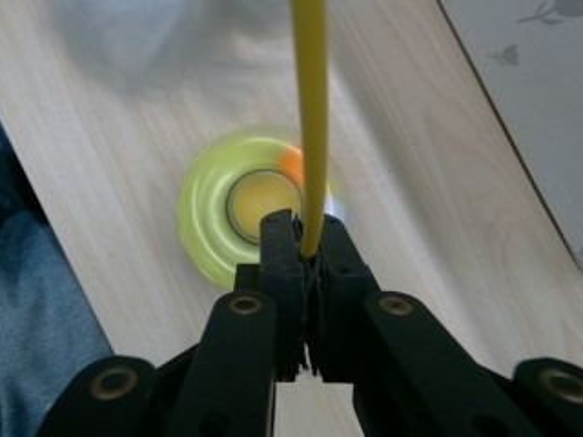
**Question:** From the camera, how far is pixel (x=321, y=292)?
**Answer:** Around 8.5 centimetres.

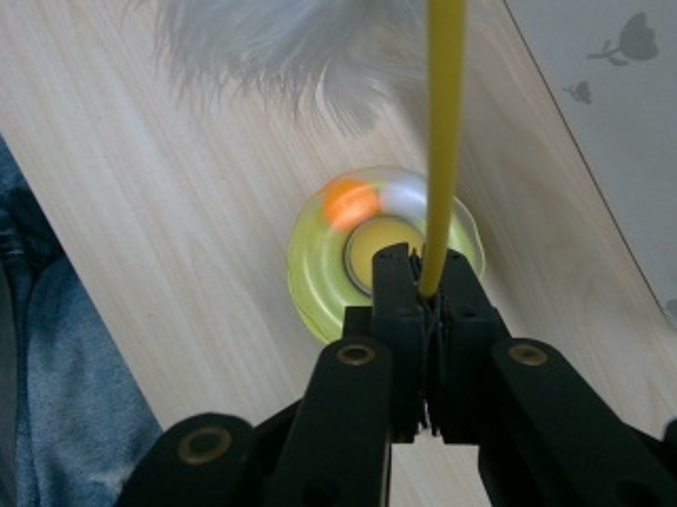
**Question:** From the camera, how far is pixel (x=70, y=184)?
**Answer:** Around 26.5 centimetres.

